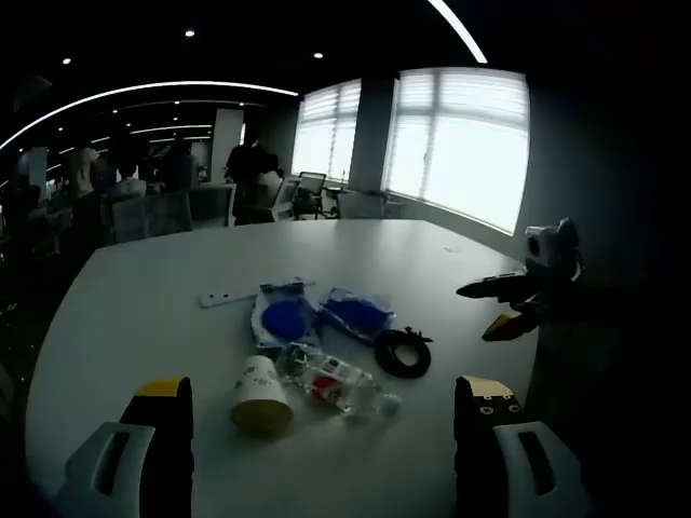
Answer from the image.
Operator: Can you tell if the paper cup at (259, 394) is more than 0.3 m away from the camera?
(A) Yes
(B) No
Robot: B
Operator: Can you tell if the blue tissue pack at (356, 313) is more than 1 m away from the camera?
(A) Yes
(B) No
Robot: B
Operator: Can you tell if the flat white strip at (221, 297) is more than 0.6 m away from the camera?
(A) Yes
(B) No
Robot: B
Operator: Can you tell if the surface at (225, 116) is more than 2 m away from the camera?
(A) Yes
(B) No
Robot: A
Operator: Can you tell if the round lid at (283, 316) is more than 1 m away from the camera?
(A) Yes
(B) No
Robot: B
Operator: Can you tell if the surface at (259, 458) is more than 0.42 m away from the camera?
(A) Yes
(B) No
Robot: B
